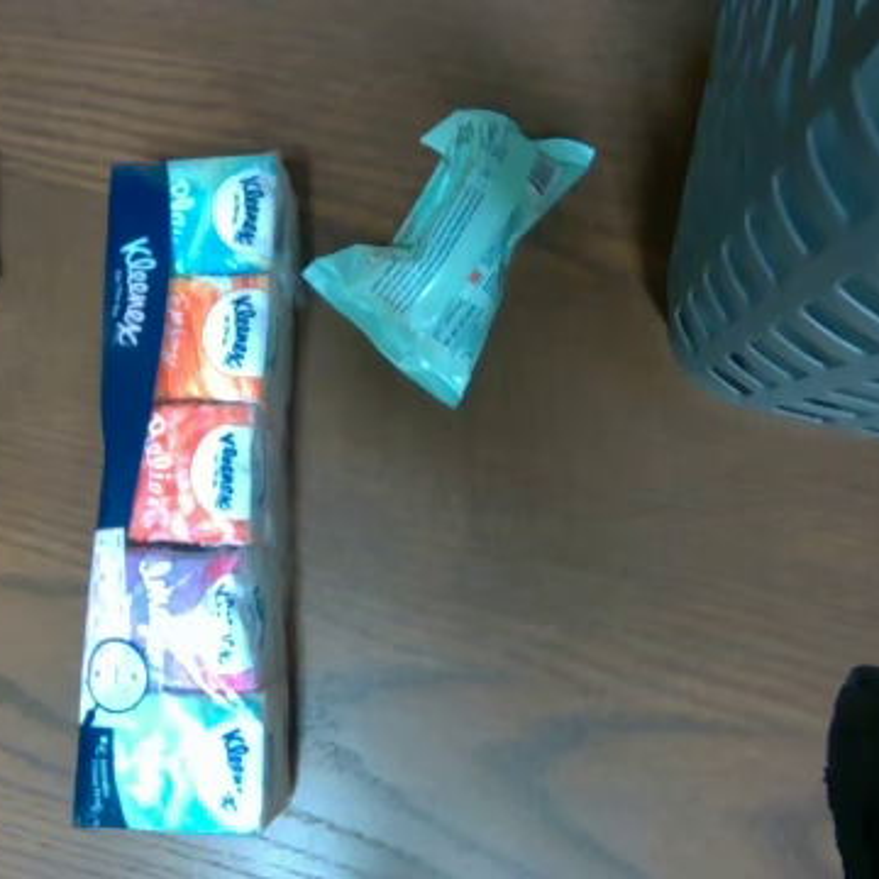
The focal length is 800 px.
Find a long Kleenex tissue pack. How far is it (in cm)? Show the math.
Location: (181, 741)
Edge pixels: (181, 831), (191, 160)
Apparent span = sqrt((191 - 181)^2 + (831 - 160)^2) = 671 px
Physical span: about 26.2 cm
Depth = focal length * physical span / apparent span = 800 * 26.2 / 671 = 31.2 cm
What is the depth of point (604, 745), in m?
0.329
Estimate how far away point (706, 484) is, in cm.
34.2
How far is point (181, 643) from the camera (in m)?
0.294
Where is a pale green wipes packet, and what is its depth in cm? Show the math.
Location: (416, 289)
Edge pixels: (377, 345), (502, 119)
Apparent span = sqrt((502 - 377)^2 + (345 - 119)^2) = 258 px
Physical span: about 10.9 cm
Depth = focal length * physical span / apparent span = 800 * 10.9 / 258 = 33.8 cm
